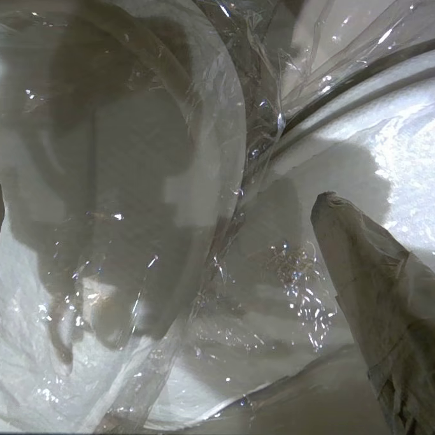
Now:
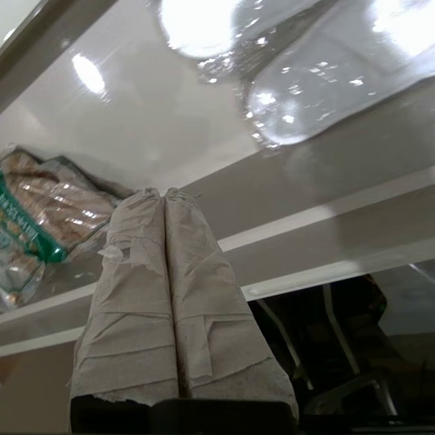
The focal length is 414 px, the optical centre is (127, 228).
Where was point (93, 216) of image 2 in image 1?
out of view
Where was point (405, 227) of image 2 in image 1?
out of view
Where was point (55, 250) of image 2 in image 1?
out of view
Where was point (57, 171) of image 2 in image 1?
out of view
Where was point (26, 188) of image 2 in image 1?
out of view
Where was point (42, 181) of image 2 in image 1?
out of view
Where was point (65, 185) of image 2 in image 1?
out of view
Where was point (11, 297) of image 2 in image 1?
out of view
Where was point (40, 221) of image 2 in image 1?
out of view
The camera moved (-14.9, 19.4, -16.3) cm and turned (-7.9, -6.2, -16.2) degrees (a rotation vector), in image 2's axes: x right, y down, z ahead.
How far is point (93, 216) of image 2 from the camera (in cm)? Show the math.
In image 1: out of view, so can't triangulate
Depth: about 60.7 cm
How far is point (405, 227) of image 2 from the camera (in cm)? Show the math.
In image 1: out of view, so can't triangulate
Depth: about 28.3 cm
